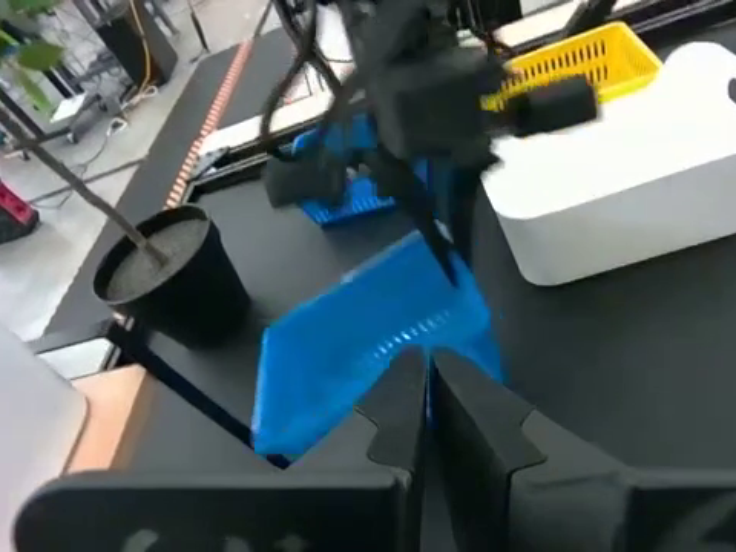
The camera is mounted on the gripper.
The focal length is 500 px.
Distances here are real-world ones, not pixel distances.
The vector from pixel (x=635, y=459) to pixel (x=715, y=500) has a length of thirty centimetres.
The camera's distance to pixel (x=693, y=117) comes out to forty centimetres.
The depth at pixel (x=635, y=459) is twenty-eight centimetres.
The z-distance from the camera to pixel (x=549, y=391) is thirty-three centimetres.
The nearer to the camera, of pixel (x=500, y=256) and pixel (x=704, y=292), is pixel (x=704, y=292).
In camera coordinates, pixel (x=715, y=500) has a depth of three centimetres.
